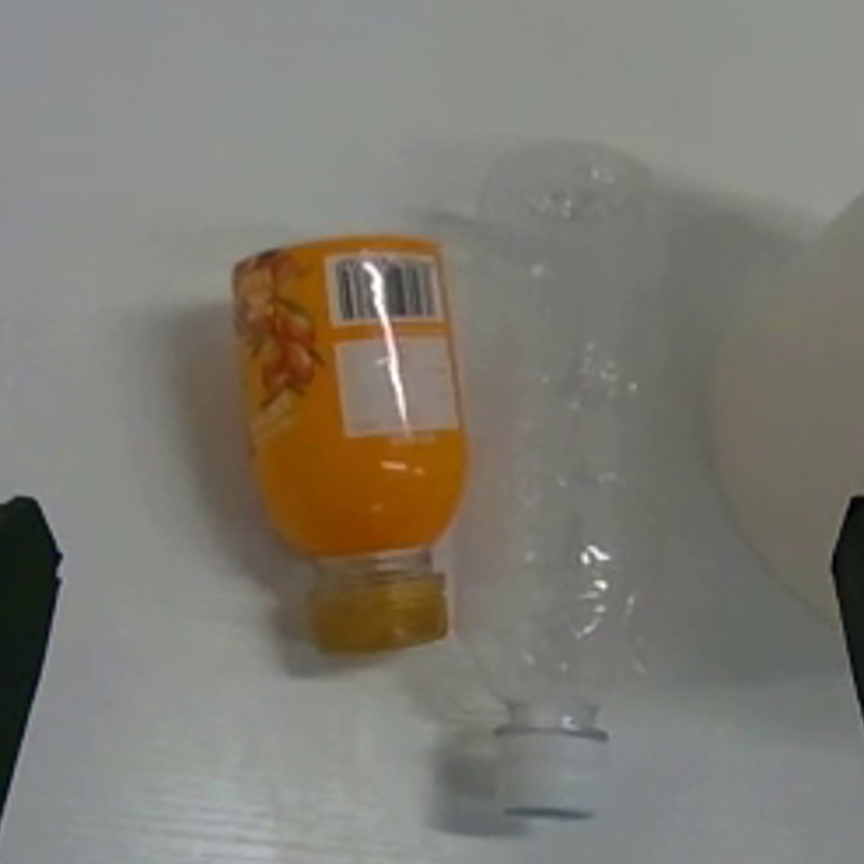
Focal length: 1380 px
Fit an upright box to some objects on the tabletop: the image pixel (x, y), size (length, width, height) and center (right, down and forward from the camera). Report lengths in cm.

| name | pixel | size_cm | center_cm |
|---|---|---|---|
| orange bottle | [348, 351] | [10.6, 5.5, 7.0] | [-2.5, 0.8, 39.5] |

